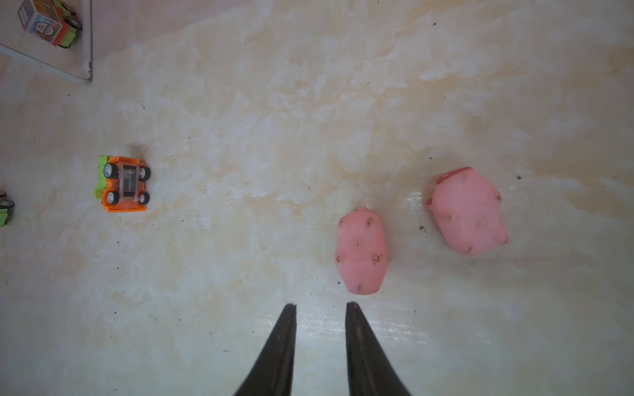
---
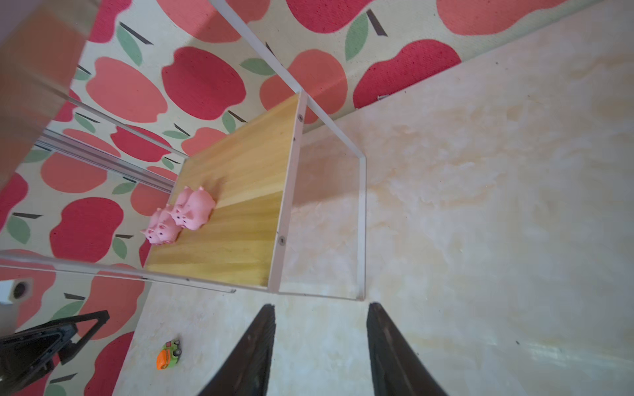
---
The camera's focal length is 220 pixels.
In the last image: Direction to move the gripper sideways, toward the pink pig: left.
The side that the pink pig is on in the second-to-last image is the right.
